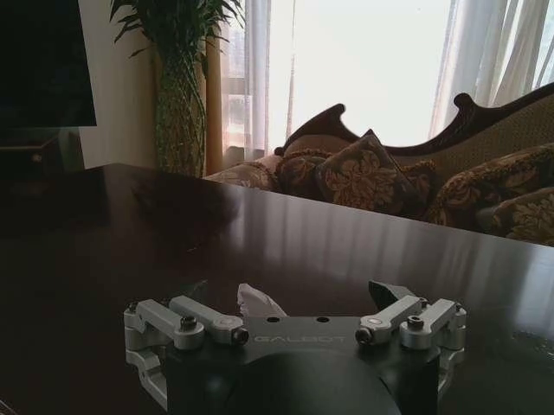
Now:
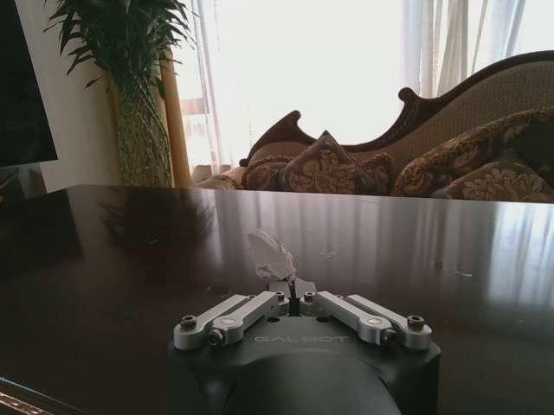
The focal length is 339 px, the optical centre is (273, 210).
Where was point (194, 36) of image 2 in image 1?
[244, 14]
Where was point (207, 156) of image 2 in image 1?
[241, 138]
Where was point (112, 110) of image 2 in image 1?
[154, 81]
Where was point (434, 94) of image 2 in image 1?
[491, 103]
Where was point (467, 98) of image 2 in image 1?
[532, 112]
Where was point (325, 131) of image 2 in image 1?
[370, 130]
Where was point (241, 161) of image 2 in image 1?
[277, 149]
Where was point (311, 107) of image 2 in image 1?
[355, 104]
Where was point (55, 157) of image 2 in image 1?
[94, 124]
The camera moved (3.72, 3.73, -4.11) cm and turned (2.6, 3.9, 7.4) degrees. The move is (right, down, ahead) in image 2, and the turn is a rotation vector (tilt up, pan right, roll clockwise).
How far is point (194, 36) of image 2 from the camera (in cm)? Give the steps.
Match in image 1: (244, 14)
Lens distortion: small
Corrected for the turn = (244, 14) rotated by (-2.6, -3.9, -7.4) degrees = (198, 39)
Shift in x = 198 − 194 = 4 px, too small to triangulate
Depth by eye ≈ 245.7 cm
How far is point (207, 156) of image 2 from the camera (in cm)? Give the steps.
Match in image 1: (241, 138)
Lens distortion: small
Corrected for the turn = (241, 138) rotated by (-2.6, -3.9, -7.4) degrees = (210, 159)
Shift in x = 210 − 207 = 3 px, too small to triangulate
Depth by eye ≈ 277.4 cm
